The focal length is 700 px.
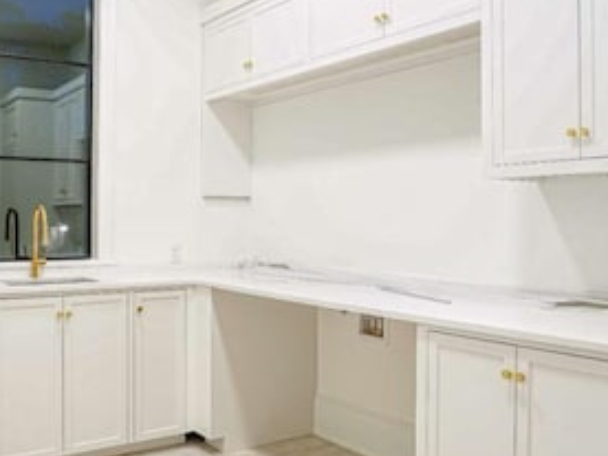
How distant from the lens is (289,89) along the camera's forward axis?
3980mm

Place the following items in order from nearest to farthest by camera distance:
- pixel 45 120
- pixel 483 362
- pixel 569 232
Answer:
1. pixel 483 362
2. pixel 569 232
3. pixel 45 120

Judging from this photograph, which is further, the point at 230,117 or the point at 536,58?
the point at 230,117

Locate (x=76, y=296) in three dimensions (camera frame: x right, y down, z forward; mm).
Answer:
(-1078, 320, 3239)

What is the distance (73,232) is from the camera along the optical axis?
3.96 metres

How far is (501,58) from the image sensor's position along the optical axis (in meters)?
2.52

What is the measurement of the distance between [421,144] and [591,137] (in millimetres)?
1109

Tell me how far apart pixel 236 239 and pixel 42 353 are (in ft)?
5.09

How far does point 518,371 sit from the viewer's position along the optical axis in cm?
209

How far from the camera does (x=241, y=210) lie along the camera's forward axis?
4.41 m

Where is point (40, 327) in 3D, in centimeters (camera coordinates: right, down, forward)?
(-121, 45, 314)

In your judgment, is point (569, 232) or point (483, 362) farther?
point (569, 232)

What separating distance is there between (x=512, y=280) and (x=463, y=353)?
2.67 feet

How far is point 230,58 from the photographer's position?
401 cm

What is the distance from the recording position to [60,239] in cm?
392

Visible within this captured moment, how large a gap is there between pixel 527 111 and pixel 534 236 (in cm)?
61

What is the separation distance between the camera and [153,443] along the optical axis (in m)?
3.54

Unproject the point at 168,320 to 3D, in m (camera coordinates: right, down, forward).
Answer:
(-0.70, 0.47, 3.55)

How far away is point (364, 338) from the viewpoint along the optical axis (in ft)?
12.1

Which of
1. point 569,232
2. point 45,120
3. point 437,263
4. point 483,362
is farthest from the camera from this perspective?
point 45,120

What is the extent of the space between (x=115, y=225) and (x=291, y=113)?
1.21 meters

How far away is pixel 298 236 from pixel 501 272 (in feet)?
4.44

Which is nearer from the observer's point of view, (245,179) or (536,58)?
(536,58)
